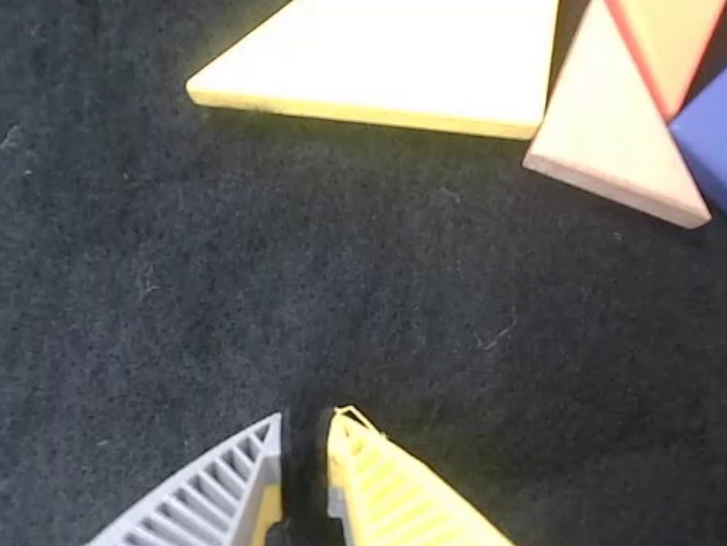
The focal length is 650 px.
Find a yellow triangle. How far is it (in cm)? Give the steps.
Position in the image: (395, 59)
Edge pixels: (204, 67), (550, 67)
Apparent size = 550 - 204 = 346 px
Physical size ~ 6.5 cm
Distance from the camera = focal length * physical size / apparent size = 650 * 6.5 / 346 = 12.2 cm
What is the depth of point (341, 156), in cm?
13.2
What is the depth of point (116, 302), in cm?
13.3
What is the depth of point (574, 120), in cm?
12.3
